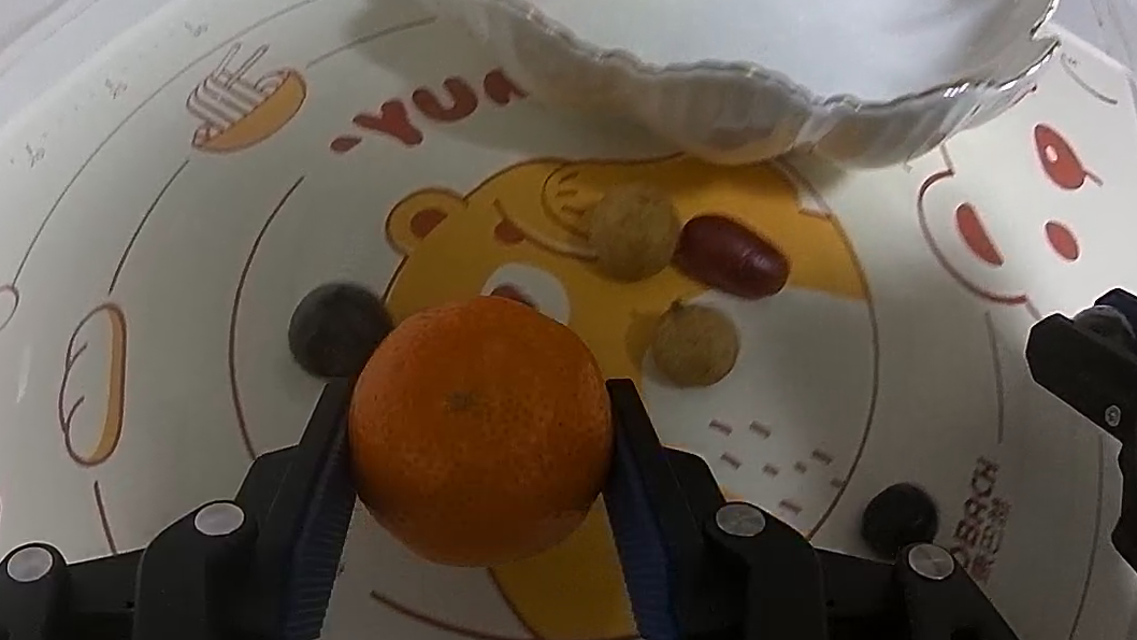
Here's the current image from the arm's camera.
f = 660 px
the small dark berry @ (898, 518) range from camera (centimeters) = 12.8
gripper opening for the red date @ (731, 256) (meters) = 0.020
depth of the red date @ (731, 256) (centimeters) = 17.9
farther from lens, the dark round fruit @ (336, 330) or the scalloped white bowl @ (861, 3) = scalloped white bowl
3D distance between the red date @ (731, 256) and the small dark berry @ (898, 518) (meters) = 0.088
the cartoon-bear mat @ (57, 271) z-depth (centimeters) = 20.4
